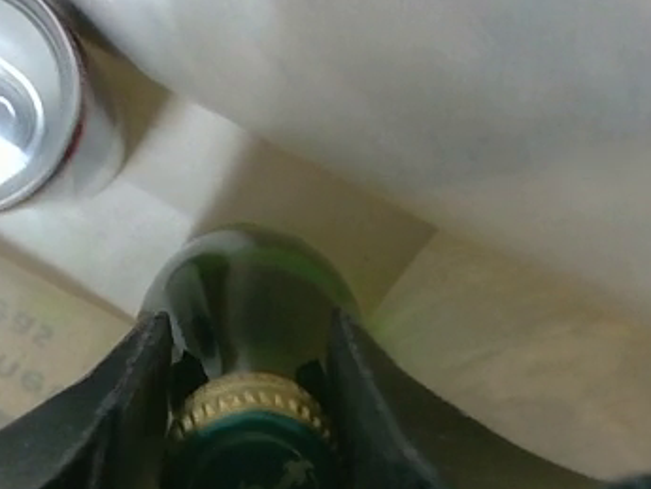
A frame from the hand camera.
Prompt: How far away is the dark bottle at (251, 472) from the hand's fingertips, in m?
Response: Distance from the claw tips to the dark bottle at (251, 472) is estimated at 0.047 m.

